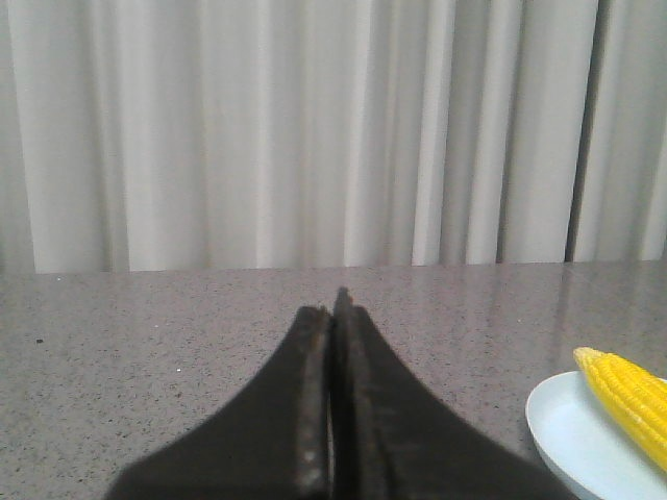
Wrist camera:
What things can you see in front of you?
I can see a yellow corn cob on a pale plate, a speckled surface, a light curtain-like backdrop and my dark gripper fingers.

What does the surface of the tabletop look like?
It is greyish-brown and covered in fine speckles.

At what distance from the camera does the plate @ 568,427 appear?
Depth: 15.9 in.

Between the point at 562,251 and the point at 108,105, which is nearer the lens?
The point at 108,105 is nearer.

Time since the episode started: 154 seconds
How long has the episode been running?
154 seconds

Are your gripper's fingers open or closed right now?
They look closed.

